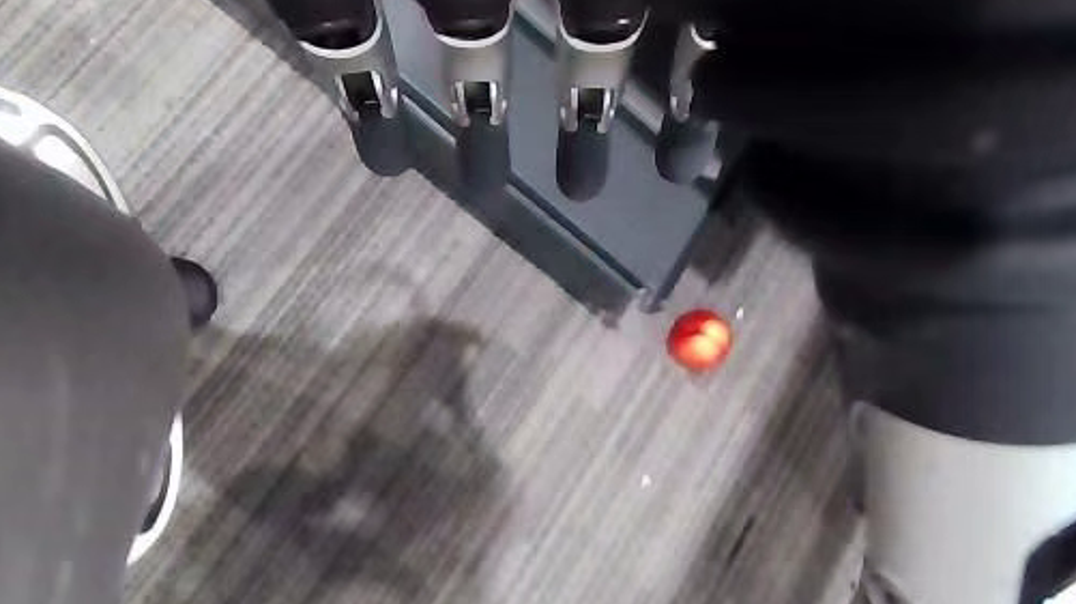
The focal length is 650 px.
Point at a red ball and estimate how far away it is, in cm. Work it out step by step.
Location: (701, 340)
Endpoints: (685, 370), (715, 310)
Apparent span = sqrt((715 - 685)^2 + (370 - 310)^2) = 67 px
Actual span: about 6.6 cm
Depth = focal length * actual span / apparent span = 650 * 6.6 / 67 = 64.0 cm
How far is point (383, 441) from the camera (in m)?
0.589
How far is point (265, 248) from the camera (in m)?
0.560
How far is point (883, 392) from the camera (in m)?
0.083
